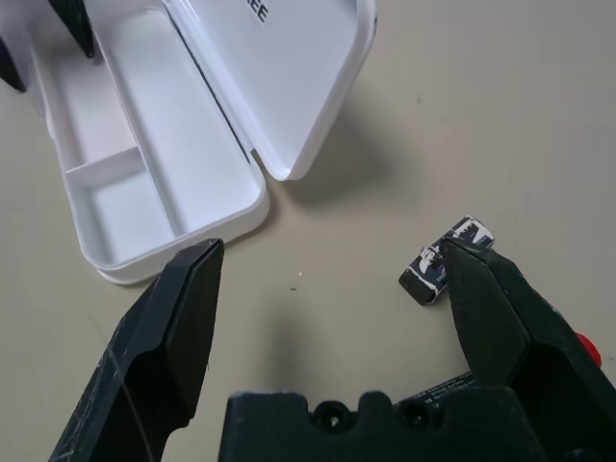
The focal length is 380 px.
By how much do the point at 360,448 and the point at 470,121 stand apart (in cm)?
19.7

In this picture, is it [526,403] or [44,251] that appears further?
[44,251]

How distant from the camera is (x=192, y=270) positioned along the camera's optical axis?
9.7 cm

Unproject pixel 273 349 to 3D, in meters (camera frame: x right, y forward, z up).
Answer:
(-0.011, 0.156, -0.049)

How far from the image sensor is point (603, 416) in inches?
2.51

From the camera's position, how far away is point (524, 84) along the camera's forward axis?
8.55 inches

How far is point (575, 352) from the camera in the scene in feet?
0.239

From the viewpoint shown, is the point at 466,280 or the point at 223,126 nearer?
the point at 466,280

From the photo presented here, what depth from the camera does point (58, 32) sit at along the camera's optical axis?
24.3 cm

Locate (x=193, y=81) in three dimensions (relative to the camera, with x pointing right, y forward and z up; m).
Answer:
(-0.062, 0.217, 0.086)

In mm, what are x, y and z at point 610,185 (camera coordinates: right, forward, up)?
(152, 184, 22)

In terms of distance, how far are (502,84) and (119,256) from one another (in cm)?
22.7

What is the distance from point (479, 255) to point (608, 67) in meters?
0.206

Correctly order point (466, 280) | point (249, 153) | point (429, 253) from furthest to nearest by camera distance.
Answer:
point (249, 153) > point (429, 253) > point (466, 280)

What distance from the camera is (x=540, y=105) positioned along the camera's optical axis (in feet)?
0.687

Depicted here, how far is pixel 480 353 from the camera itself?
0.308ft

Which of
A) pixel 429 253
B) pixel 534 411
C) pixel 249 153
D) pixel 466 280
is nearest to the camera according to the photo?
pixel 534 411

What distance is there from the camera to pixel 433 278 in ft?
0.507

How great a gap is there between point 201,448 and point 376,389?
0.070 metres

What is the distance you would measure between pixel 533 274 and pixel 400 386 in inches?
3.07

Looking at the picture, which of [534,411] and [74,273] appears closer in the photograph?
[534,411]

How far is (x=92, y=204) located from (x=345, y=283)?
0.424 ft

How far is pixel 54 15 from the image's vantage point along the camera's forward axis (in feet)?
0.806
